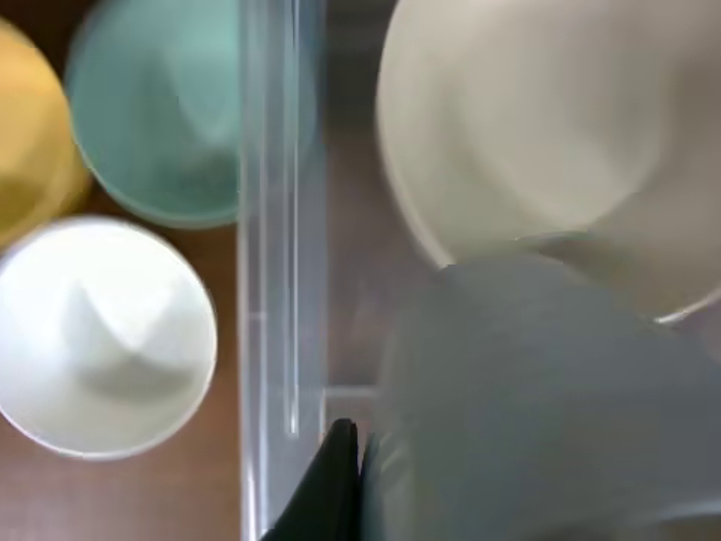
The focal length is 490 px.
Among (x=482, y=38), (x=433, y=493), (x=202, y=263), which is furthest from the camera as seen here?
(x=202, y=263)

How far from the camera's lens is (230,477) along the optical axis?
0.969 feet

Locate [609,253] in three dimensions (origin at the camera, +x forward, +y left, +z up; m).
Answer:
(0.253, -0.131, 0.009)

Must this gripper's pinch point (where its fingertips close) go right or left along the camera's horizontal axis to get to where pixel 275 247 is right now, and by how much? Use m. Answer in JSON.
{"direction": "left", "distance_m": 0.031}

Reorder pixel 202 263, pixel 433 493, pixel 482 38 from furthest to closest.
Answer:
pixel 202 263
pixel 482 38
pixel 433 493

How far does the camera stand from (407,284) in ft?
0.954

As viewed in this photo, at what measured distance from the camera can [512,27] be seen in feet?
0.847

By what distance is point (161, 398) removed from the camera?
27.8 cm

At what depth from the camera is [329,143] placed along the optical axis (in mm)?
287

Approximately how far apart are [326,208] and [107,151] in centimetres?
12.0

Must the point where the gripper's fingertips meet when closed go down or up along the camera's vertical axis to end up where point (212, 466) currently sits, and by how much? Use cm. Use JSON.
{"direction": "down", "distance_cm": 8.4}

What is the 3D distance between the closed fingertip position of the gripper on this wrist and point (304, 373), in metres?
0.203

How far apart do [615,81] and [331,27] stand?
16.3 cm

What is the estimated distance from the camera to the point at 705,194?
0.796ft

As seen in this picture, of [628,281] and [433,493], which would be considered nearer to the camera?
[433,493]

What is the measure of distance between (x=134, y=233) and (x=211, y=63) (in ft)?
0.370

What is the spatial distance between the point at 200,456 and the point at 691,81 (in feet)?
1.141

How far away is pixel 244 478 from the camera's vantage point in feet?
0.969

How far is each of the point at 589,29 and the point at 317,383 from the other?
0.823 feet

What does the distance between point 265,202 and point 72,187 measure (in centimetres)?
14.7

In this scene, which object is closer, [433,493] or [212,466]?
[433,493]

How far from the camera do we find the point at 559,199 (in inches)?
10.38

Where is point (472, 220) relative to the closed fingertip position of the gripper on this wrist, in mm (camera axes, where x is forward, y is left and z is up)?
(159, -57, 60)

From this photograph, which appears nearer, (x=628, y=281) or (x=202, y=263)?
(x=628, y=281)

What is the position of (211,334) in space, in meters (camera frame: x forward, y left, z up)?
(0.251, 0.076, -0.033)

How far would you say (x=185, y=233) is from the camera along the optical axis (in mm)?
289

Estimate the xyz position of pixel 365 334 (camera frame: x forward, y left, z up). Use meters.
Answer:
(0.292, -0.003, -0.038)
